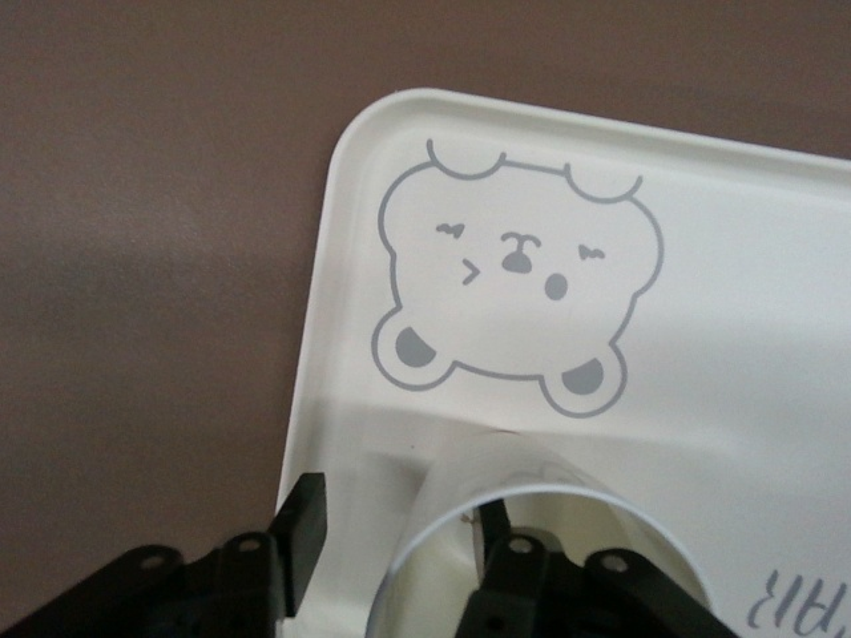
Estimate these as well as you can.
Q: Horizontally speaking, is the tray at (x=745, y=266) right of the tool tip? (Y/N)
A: Y.
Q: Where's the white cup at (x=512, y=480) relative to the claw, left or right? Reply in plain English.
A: In this image, the white cup at (x=512, y=480) sits on the gripper's right.
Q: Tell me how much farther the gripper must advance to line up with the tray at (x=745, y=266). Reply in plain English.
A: Measured along the approach axis, the fingertips are short of the tray at (x=745, y=266) by 2.8 cm.
